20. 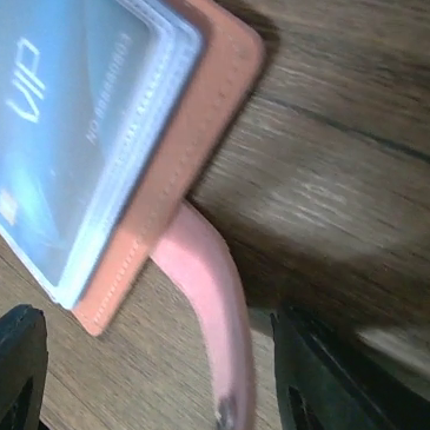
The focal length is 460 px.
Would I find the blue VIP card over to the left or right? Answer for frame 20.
left
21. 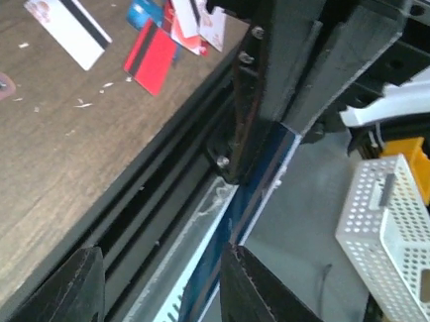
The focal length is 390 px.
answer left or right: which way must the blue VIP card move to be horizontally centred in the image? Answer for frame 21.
right
